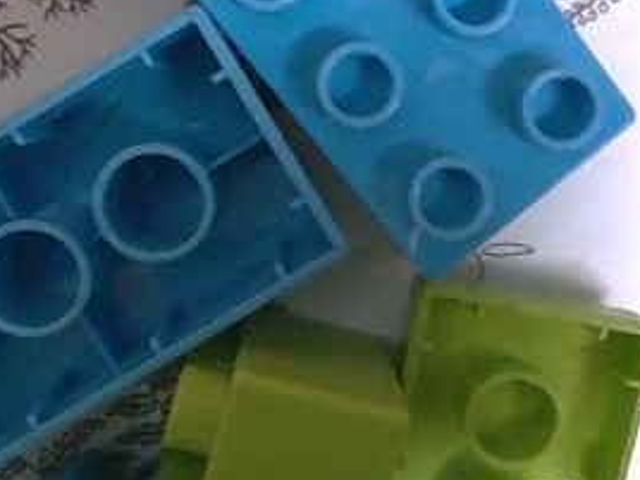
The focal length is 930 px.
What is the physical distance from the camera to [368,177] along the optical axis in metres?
0.106

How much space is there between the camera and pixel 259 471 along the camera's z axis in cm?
9.9

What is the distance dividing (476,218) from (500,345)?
0.024m

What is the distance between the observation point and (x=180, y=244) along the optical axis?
0.104 metres

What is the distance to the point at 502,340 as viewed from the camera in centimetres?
12.0

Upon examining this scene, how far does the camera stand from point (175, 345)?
10.4cm

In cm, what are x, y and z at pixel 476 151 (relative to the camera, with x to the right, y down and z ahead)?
(1.8, -1.0, 10.6)

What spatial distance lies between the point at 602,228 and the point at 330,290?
39 mm

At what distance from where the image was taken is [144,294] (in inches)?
4.43

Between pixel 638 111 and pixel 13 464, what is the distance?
0.098 metres

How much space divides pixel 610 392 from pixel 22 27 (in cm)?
9.0

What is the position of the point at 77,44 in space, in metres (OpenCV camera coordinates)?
(-0.031, -0.025, 0.122)

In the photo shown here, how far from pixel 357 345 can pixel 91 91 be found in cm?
4.5

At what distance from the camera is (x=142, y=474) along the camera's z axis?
0.431ft

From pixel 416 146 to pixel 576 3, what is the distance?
36 millimetres

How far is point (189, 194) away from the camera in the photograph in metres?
0.108

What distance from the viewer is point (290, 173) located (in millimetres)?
101

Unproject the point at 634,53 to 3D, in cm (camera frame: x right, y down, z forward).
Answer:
(4.3, -2.5, 12.4)
